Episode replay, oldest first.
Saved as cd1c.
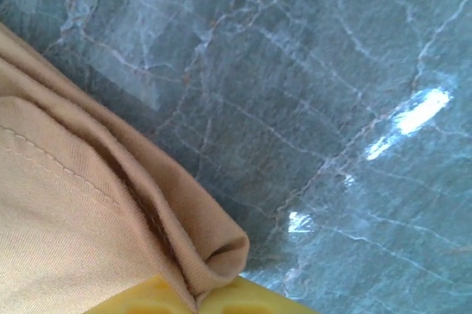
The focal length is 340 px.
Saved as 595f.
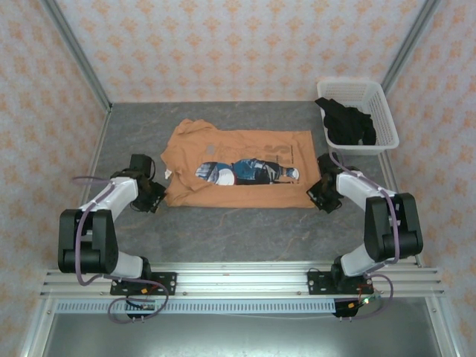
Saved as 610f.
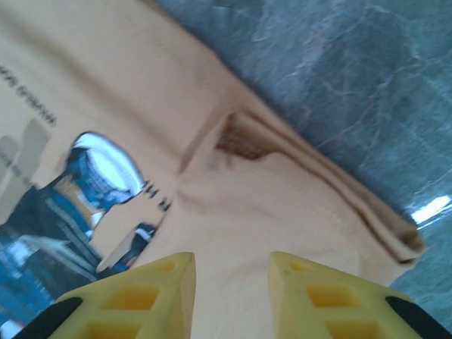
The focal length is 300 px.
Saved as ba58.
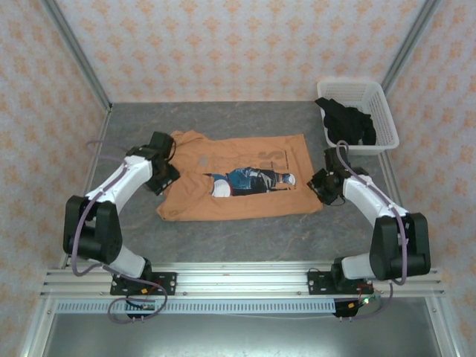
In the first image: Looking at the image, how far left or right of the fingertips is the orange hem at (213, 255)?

Estimate: 0.3 centimeters right.

